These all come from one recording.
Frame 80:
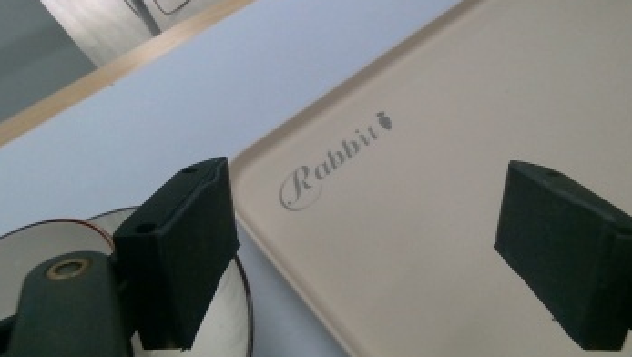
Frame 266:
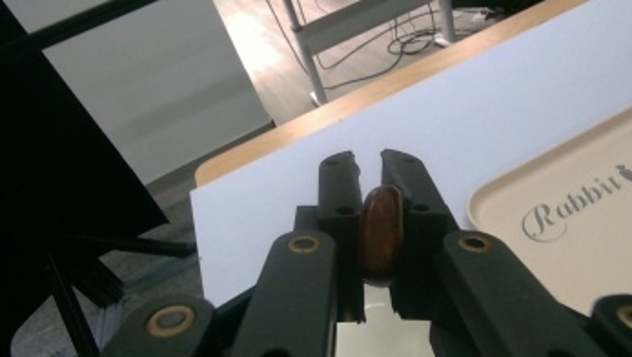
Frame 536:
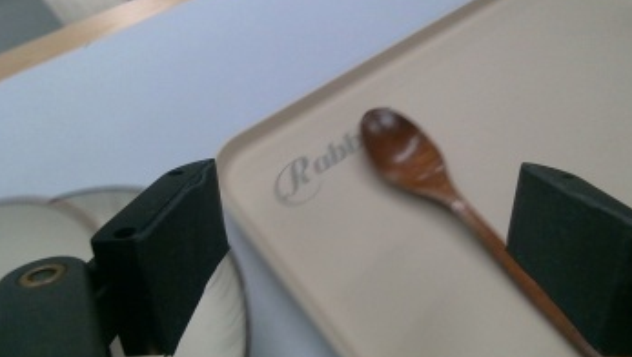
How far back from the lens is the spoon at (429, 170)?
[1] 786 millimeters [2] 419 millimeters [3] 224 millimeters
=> [3]
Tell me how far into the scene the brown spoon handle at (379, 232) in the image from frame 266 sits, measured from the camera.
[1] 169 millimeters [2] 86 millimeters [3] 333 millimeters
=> [2]
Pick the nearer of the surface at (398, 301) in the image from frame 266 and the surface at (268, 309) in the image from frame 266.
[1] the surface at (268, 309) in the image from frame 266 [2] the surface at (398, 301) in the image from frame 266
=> [1]
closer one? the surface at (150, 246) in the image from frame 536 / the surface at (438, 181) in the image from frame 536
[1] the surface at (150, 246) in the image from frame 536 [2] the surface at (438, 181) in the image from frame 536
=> [1]
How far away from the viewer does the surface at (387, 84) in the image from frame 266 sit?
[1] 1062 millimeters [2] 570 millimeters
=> [2]
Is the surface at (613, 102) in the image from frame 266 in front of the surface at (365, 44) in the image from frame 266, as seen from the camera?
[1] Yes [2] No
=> [1]
